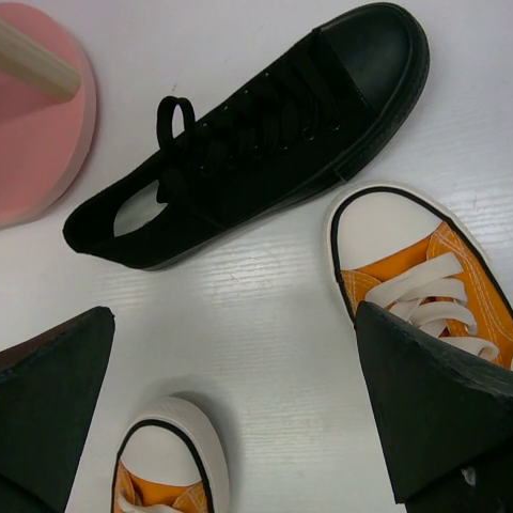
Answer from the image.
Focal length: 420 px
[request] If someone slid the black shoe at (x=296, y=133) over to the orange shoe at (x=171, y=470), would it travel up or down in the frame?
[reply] Down
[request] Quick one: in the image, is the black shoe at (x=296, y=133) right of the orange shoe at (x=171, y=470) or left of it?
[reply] Right
